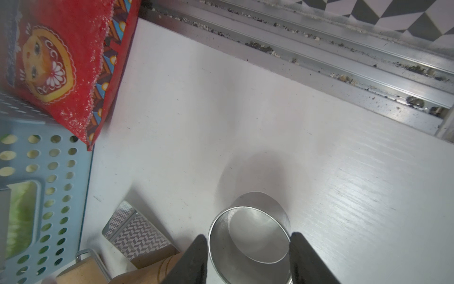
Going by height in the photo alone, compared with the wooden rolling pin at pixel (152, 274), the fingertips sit higher.
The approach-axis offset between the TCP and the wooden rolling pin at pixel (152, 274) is 3cm.
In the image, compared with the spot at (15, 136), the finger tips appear lower.
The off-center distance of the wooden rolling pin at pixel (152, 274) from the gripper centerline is 9cm to the left.
